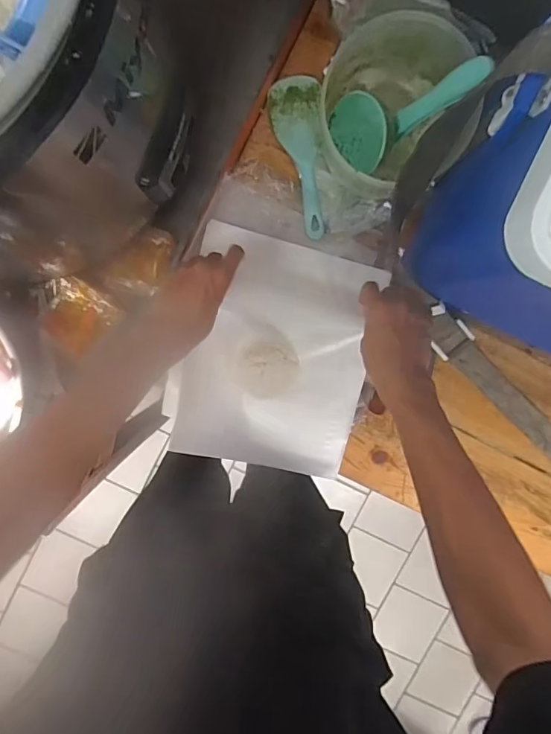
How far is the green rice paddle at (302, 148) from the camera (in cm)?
61.9
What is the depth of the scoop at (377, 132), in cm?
54.3
